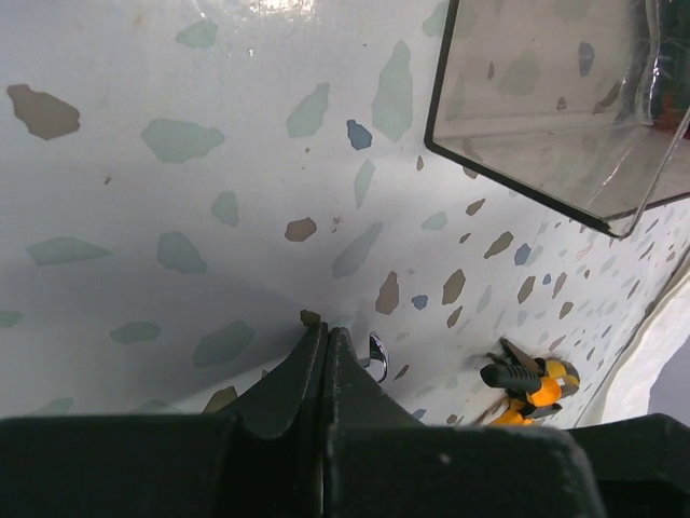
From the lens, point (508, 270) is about 0.214 m away.
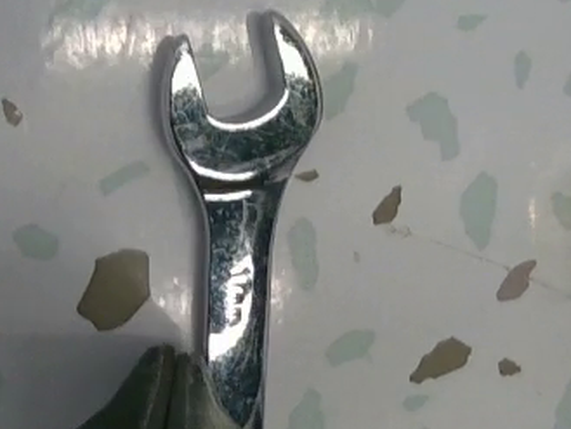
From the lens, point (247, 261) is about 0.148 m away.
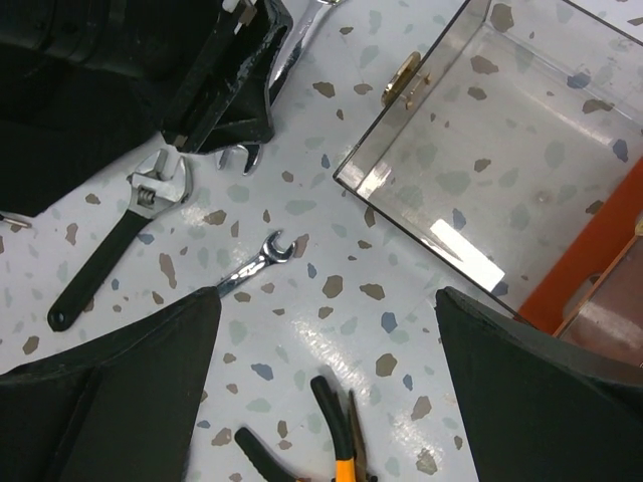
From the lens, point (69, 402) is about 0.064 m away.
